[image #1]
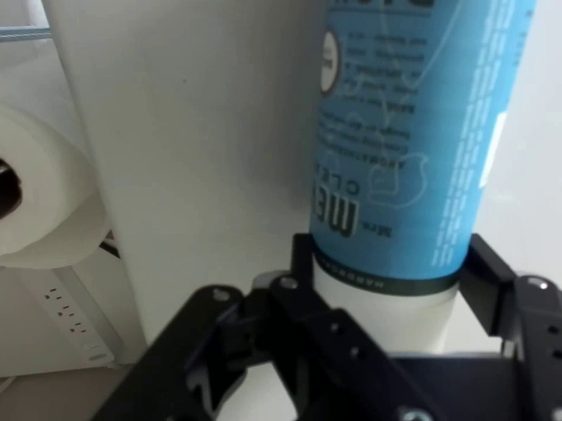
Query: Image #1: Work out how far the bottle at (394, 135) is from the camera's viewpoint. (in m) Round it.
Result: 0.12 m
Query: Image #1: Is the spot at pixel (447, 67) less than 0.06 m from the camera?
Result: no
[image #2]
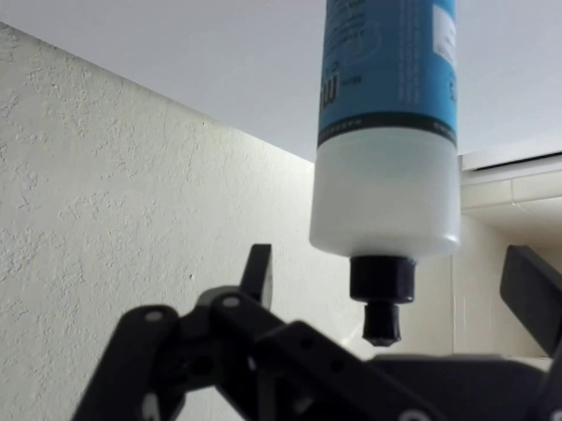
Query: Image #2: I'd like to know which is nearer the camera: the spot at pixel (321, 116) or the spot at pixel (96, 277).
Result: the spot at pixel (321, 116)
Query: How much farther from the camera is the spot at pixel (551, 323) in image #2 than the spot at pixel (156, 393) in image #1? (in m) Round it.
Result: 0.04 m
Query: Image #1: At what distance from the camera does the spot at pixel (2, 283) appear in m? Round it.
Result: 0.57 m
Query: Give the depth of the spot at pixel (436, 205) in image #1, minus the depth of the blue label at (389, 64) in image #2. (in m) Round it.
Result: -0.04 m
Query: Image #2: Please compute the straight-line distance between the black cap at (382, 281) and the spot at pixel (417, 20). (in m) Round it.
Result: 0.11 m
